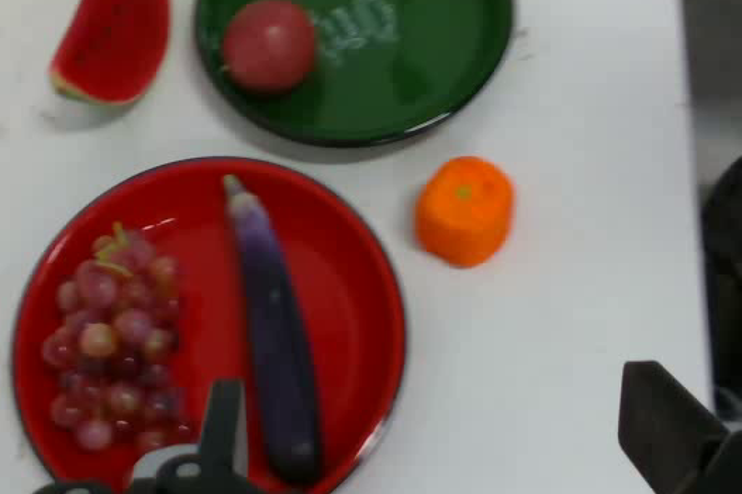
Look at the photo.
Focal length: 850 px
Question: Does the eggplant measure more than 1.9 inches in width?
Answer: No.

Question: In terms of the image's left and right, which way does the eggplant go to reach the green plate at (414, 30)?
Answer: Right.

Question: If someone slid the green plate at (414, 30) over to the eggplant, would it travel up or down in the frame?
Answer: Down.

